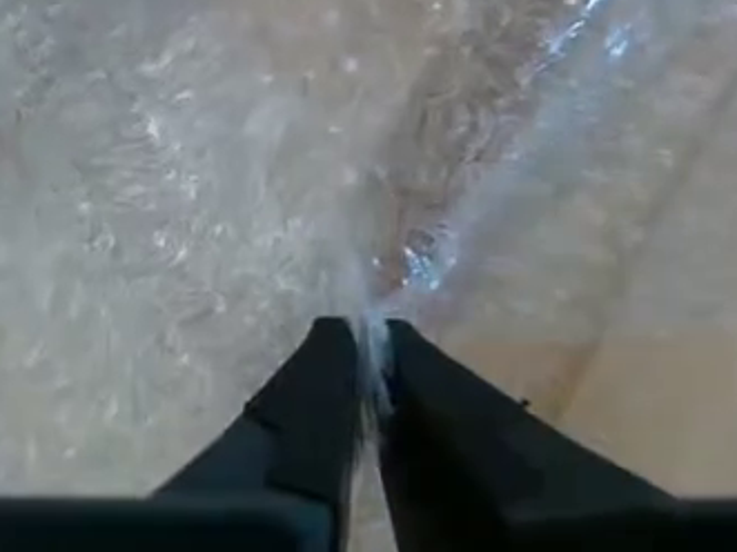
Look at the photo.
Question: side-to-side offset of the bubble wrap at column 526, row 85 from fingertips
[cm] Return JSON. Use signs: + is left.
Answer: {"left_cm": -3.8}

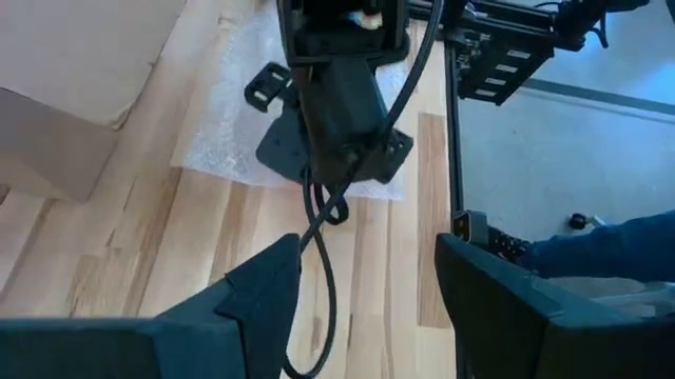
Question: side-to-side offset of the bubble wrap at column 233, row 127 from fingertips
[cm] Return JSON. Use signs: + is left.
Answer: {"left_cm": 16.9}

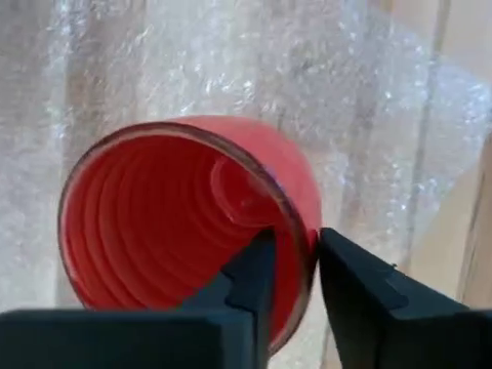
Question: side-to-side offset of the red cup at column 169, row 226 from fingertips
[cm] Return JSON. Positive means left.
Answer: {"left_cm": 4.9}

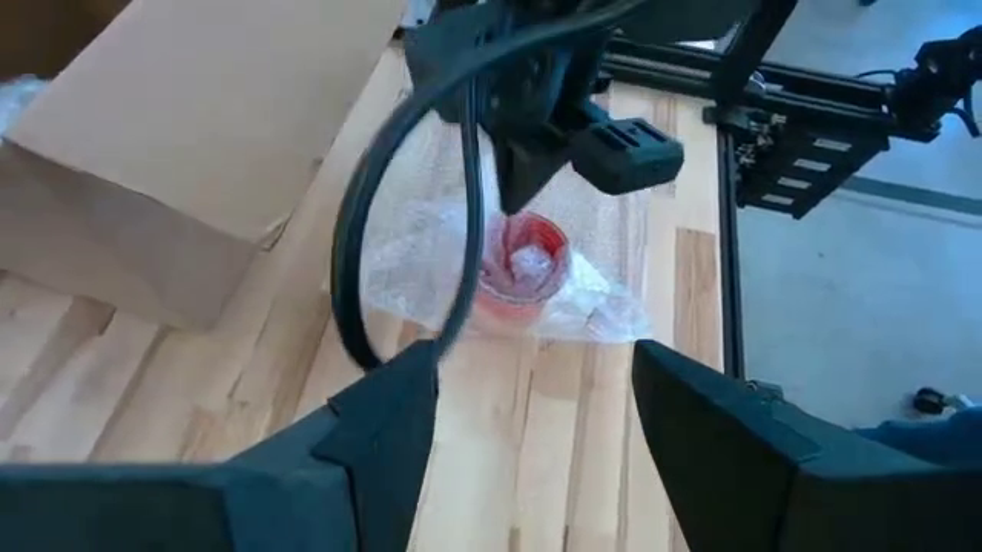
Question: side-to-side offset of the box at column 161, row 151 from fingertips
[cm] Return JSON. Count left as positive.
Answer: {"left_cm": 17.6}

